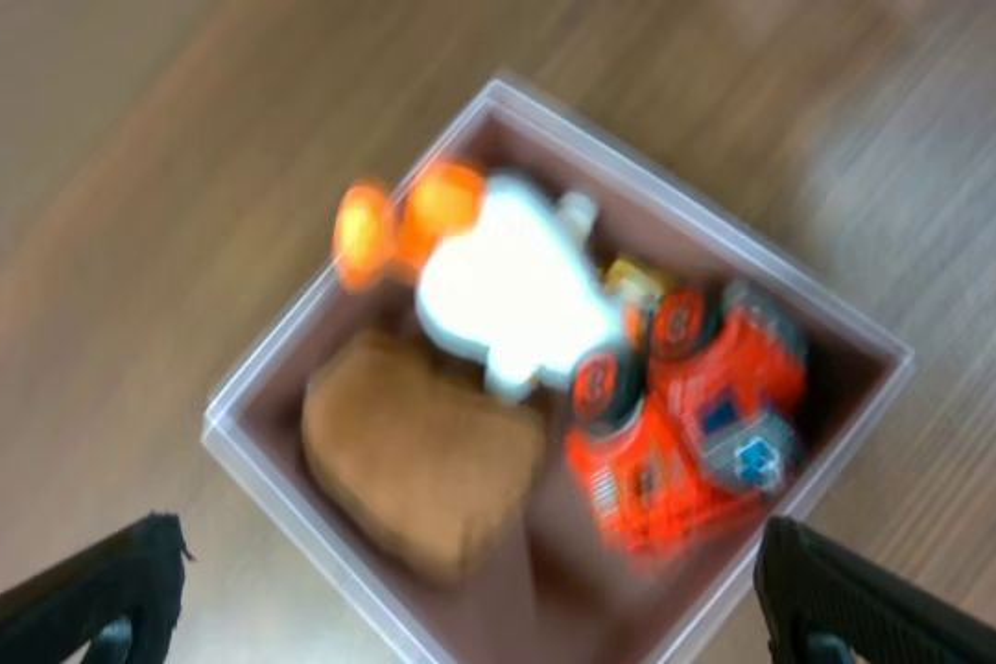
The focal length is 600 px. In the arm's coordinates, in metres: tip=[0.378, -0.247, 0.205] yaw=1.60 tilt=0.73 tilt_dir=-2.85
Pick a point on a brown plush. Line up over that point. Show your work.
Brown plush: at (425, 452)
Spot straight below the gripper: (568, 504)
Offset right in the picture ≈ -0.051 m
Offset up in the picture ≈ 0.022 m
Picture right, in the arm's axes = (cos(yaw), sin(yaw)) = (cos(1.60), sin(1.60)) = (-0.029, 1.000)
Picture up, in the arm's axes = (-sin(yaw), cos(yaw)) = (-1.000, -0.029)
Move = offset right × picture right + offset up × picture up = -0.051 × (-0.029, 1.000) + 0.022 × (-1.000, -0.029) = (-0.021, -0.052) m
Goal = tip + move = (0.378, -0.247) + (-0.021, -0.052) = (0.357, -0.299) m
Distance to move = √((-0.021)² + (-0.052)²) = 0.056 m
Lined up already (within 0.02 m)? 0.056 ≥ 0.02, so no
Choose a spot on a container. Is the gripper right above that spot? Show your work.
Container: at (556, 605)
Spot straight below the gripper: (568, 504)
Offset right in the picture ≈ -0.007 m
Offset up in the picture ≈ -0.048 m
Picture right, in the arm's axes = (cos(yaw), sin(yaw)) = (cos(1.60), sin(1.60)) = (-0.029, 1.000)
Picture up, in the arm's axes = (-sin(yaw), cos(yaw)) = (-1.000, -0.029)
Move = offset right × picture right + offset up × picture up = -0.007 × (-0.029, 1.000) + (-0.048) × (-1.000, -0.029) = (0.048, -0.006) m
Goal = tip + move = (0.378, -0.247) + (0.048, -0.006) = (0.426, -0.253) m
Distance to move = √(0.048² + (-0.006)²) = 0.048 m
Lined up (within 0.02 m)? 0.048 ≥ 0.02, so no
